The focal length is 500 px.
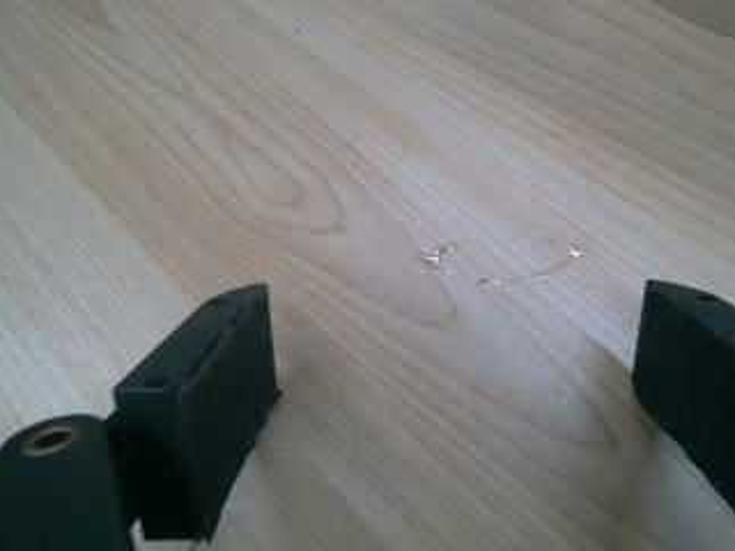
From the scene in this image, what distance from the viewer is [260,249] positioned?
12.2 cm

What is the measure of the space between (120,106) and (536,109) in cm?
12.1

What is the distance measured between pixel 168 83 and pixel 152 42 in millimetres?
22

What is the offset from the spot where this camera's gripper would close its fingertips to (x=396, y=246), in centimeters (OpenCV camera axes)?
(-1.1, -1.3, 0.9)

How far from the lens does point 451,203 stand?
12.5 cm

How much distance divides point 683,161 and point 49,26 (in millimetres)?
201

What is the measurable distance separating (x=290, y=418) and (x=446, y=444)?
31 mm

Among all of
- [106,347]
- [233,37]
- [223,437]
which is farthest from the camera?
[233,37]

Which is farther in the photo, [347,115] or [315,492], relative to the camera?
[347,115]

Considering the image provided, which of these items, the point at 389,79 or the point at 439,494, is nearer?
the point at 439,494

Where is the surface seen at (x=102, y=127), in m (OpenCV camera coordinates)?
(-0.075, -0.042, 0.147)

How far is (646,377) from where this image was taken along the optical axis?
8.8 cm

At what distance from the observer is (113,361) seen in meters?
0.111

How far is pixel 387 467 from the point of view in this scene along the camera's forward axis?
9.5 centimetres

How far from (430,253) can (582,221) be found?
0.039 m

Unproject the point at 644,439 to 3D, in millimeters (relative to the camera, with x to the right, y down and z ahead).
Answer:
(54, 32, 93)

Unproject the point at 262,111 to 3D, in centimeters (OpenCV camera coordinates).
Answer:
(-3.0, -4.7, 14.6)

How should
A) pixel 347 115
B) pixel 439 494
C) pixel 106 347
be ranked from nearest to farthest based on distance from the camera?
1. pixel 439 494
2. pixel 106 347
3. pixel 347 115

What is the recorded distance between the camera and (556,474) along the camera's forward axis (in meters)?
0.092

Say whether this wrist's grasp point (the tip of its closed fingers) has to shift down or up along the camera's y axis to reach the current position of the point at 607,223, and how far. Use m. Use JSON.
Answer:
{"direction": "up", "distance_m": 0.019}

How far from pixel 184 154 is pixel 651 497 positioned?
13.6 cm

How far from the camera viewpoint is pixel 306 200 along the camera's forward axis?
129mm

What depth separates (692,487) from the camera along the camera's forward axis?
0.290ft

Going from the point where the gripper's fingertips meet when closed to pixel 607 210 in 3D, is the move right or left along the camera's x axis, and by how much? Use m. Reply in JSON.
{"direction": "right", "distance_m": 0.042}

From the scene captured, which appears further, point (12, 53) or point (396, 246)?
point (12, 53)

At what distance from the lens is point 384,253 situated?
0.119m

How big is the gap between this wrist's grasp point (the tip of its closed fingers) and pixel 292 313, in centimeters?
3.5
